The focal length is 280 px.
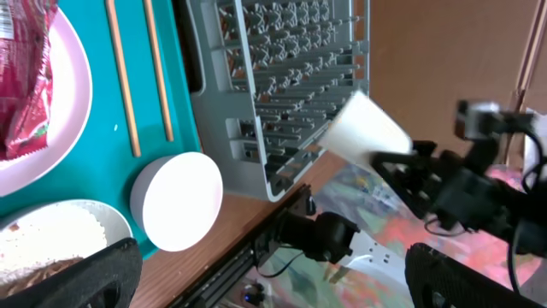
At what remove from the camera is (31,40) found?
0.210 m

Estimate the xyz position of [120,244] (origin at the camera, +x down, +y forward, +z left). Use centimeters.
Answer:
(2.7, 8.5, 4.7)

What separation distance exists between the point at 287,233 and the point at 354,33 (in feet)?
1.650

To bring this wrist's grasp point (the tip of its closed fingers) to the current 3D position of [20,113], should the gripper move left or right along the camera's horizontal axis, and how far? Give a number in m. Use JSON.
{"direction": "left", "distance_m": 0.192}

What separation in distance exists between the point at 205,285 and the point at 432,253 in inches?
16.41

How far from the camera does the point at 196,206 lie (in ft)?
1.242

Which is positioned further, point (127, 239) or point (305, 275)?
point (305, 275)

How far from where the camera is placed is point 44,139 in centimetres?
23.3

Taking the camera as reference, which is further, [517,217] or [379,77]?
[379,77]

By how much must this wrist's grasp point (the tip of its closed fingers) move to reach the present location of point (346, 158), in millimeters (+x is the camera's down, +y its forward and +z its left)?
(-29, 218, -82)

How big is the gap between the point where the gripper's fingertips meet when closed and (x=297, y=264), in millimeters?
1402

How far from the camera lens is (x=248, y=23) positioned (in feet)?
1.425

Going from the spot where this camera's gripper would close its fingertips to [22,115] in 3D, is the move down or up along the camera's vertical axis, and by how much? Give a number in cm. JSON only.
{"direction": "up", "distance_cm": 6.3}

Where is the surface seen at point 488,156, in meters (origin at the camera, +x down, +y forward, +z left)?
(0.001, 0.270, -0.211)

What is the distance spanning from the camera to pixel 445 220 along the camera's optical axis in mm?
277

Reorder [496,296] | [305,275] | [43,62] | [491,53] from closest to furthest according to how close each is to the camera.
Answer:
[496,296], [43,62], [491,53], [305,275]

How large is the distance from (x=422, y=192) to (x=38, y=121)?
34.9 centimetres

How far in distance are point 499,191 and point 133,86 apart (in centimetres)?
40.0

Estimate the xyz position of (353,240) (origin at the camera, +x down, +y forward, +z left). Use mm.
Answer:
(153, 493, -140)

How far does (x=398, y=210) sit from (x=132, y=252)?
105.8 centimetres

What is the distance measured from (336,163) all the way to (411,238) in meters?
0.432

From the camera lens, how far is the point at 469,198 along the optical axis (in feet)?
0.883

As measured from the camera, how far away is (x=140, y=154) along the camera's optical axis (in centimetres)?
31.8

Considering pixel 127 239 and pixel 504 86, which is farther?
pixel 504 86

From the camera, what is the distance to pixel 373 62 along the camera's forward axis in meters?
0.878

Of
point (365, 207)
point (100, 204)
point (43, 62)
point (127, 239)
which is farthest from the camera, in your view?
point (365, 207)

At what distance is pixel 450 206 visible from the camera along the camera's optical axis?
0.270 metres
